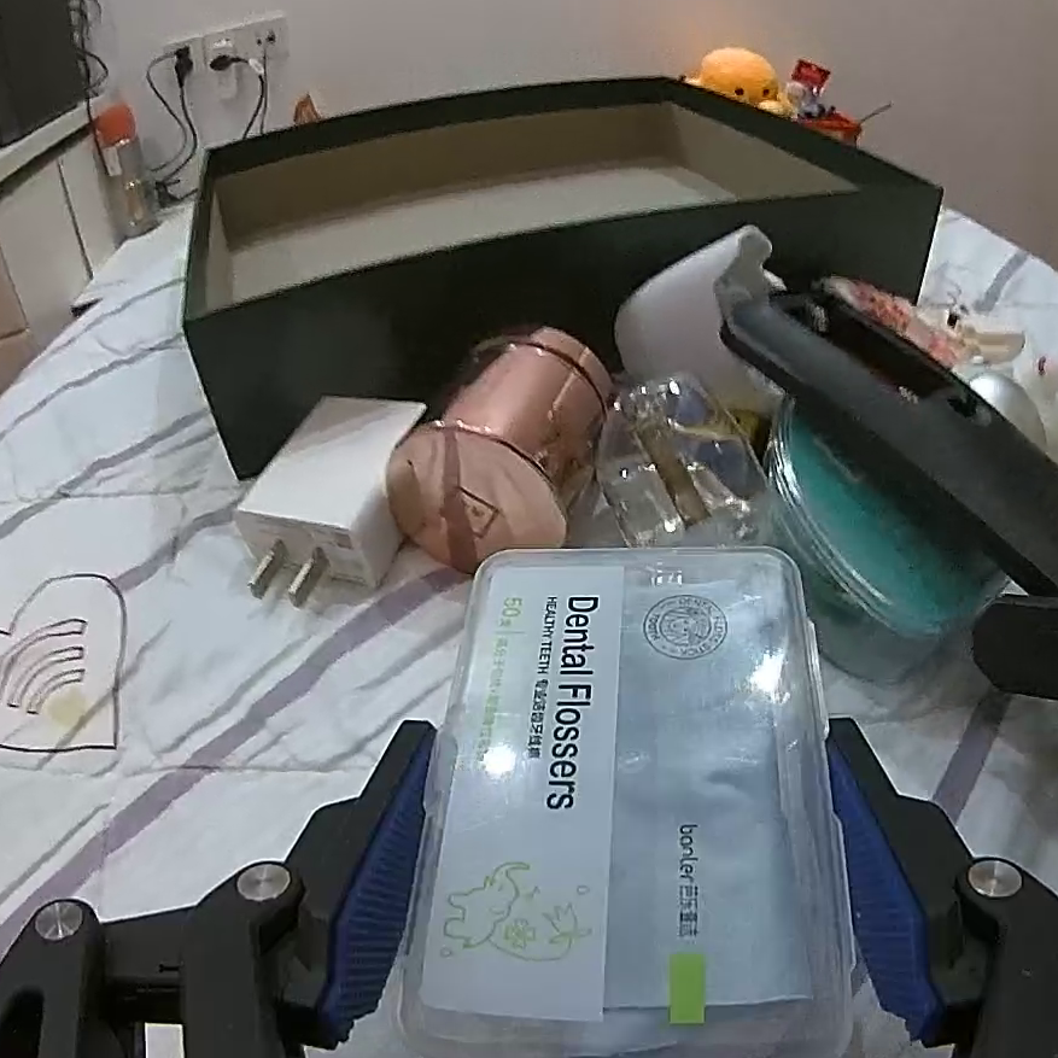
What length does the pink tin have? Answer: approximately 6.7 centimetres
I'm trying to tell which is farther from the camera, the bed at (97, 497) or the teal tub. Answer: the bed
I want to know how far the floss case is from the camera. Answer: approximately 9.6 centimetres
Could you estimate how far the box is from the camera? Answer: approximately 21.3 centimetres
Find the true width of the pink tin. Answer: approximately 4.1 centimetres
